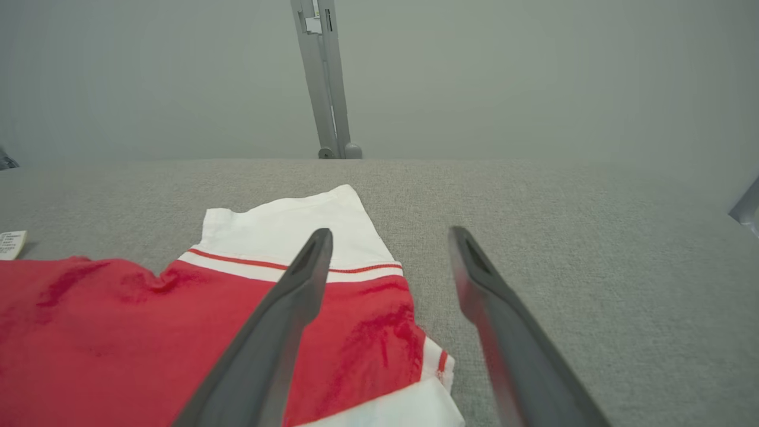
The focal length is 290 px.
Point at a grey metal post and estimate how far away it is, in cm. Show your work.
Pixel: (323, 77)
Endpoints: (306, 82), (342, 76)
Size in the image = √((342 - 306)² + (82 - 76)²) = 36 px
True size ≈ 7.1 cm
Distance = focal length × true size / size in the image = 290 × 7.1 / 36 = 57.2 cm
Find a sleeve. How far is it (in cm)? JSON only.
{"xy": [284, 231], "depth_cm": 24.7}
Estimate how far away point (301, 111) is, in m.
0.609
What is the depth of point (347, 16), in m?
0.493
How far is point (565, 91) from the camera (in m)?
0.516
